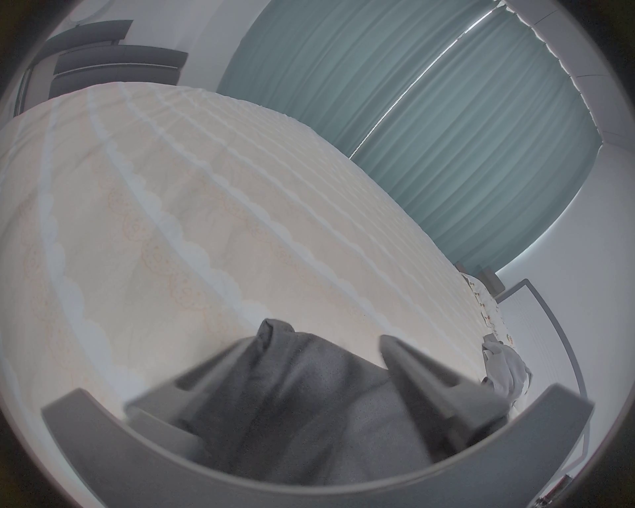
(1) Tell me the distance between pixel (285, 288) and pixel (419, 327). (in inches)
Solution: 8.2 inches
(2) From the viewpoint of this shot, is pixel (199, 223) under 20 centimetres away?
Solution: Yes
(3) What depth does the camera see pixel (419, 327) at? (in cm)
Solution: 21.7 centimetres
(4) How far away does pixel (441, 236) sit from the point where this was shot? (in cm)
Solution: 126.3 centimetres
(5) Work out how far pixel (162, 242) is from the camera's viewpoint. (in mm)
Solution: 91 millimetres
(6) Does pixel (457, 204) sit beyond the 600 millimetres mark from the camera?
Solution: Yes
